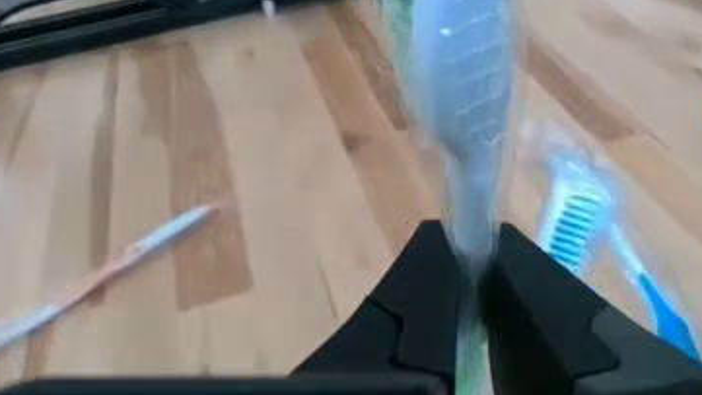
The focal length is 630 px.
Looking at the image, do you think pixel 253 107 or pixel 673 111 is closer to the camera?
pixel 673 111

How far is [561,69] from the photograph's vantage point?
0.534m

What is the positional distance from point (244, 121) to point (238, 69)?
9.3cm

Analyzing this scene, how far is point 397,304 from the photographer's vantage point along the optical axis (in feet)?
0.248

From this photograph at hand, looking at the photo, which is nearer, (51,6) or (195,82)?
(195,82)

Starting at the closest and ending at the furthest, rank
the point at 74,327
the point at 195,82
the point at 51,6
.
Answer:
1. the point at 74,327
2. the point at 195,82
3. the point at 51,6

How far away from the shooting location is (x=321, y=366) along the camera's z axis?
0.063 m

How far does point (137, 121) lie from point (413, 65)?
520 millimetres

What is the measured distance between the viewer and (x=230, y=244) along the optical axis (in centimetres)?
43.4

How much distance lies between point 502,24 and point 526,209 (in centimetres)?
34.3

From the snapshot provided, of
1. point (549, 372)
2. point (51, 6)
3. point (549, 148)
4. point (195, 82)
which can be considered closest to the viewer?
point (549, 372)

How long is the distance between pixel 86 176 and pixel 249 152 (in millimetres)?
130

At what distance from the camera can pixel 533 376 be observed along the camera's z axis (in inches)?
2.80

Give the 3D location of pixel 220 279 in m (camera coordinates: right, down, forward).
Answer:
(-0.081, 0.050, 0.413)

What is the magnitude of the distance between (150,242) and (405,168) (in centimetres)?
18.3

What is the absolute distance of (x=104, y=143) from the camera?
1.800 ft

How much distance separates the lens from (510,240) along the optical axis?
0.096 metres

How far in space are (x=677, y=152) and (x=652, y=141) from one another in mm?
20

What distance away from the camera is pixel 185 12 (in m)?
0.696

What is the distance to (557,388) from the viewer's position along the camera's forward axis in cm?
6.3

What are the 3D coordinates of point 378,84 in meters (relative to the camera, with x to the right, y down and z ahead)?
(0.025, -0.101, 0.557)

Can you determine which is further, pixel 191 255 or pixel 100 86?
pixel 100 86

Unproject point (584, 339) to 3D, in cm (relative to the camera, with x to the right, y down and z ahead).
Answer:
(2.4, 1.5, 6.6)
